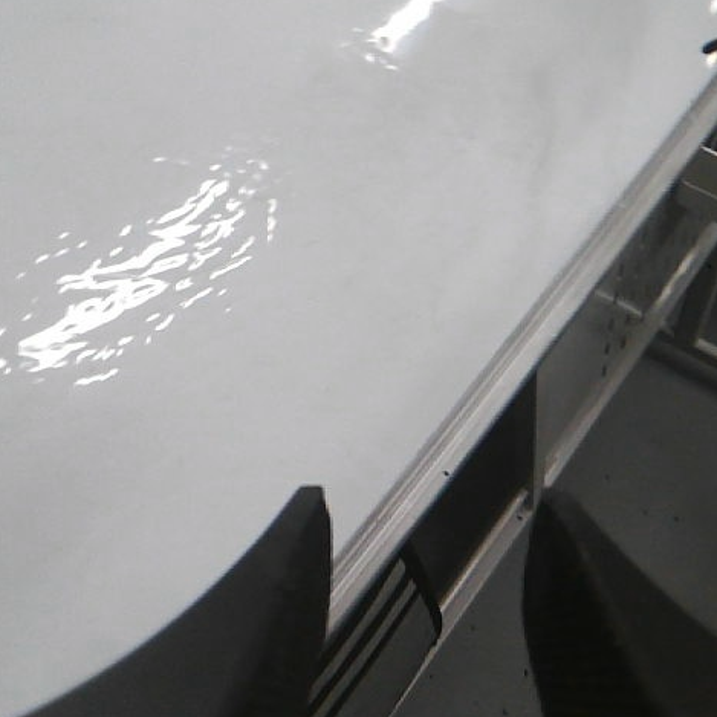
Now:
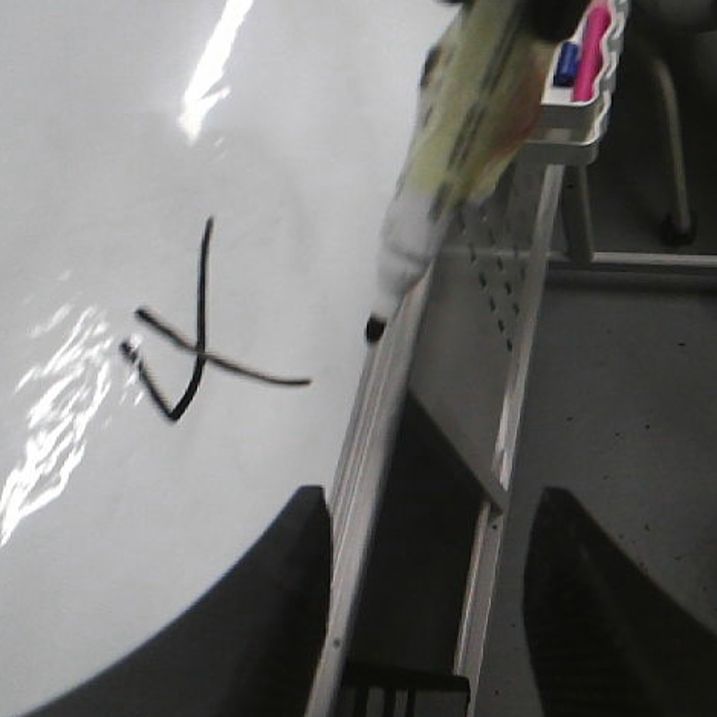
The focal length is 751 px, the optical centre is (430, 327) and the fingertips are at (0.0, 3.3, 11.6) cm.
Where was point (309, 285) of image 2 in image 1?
[531, 208]
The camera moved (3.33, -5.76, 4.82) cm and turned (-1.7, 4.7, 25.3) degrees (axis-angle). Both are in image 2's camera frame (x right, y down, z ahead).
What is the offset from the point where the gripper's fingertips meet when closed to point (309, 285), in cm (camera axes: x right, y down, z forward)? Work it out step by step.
Same point in image 1: (531, 208)
Lens distortion: small
Corrected for the turn = (531, 208) rotated by (1.7, -4.7, -25.3) degrees = (406, 168)
Parallax in y = 168 - 285 = -117 px
Pixels from centre = 168 - 327 = -159 px
Depth = (focal length × move down - pixels from centre × move ahead) / parallax = (751 × (-5.76) - (-159) × 4.82) / (-117) = (-4325.76 - (-766.38)) / (-117) = -3559.38 / (-117) = 30.4 cm
Right of the camera = (x - centre x) × depth / focal length = (309 - 430) × 30.4 / 751 = -4.9 cm
Down from the camera = (y - centre y) × depth / focal length = (285 - 327) × 30.4 / 751 = -1.7 cm
From the fingertips = (right, down, depth) - fingertips = (-4.9, -1.7, 30.4) - (0.0, 3.3, 11.6) = (-4.9, -5.0, 18.8) cm
Is that point where the fingertips would close? no
